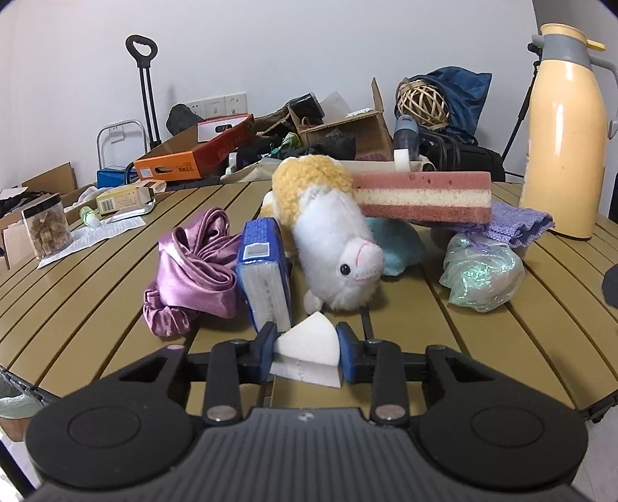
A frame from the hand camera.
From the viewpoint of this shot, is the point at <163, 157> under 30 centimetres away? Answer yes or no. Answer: No.
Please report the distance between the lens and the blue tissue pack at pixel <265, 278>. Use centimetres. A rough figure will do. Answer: Looks like 17 centimetres.
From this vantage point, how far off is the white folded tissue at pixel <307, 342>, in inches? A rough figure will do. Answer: Looks like 5 inches.
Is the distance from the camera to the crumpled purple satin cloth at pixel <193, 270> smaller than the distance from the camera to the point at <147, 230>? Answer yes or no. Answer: Yes.
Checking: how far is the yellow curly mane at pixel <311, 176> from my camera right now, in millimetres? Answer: The yellow curly mane at pixel <311, 176> sits about 194 millimetres away.
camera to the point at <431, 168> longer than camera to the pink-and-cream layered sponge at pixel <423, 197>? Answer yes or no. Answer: Yes.
